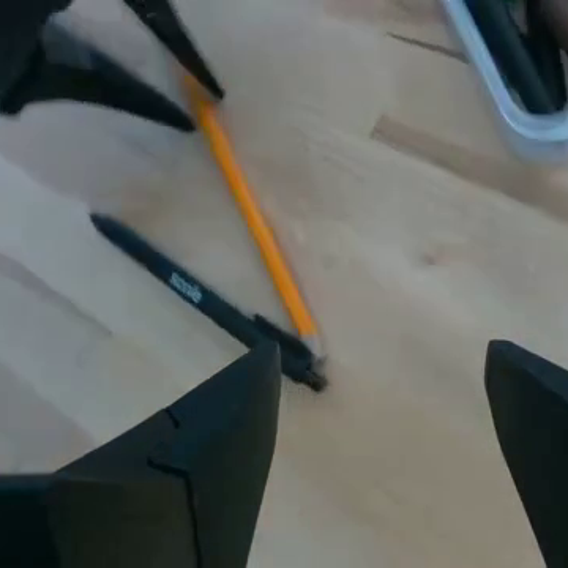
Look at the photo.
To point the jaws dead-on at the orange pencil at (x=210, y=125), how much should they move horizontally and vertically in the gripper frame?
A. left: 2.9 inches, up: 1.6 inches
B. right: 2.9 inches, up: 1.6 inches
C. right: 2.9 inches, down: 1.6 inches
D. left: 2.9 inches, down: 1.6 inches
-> A
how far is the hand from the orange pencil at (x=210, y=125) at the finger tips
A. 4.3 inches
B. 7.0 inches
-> B
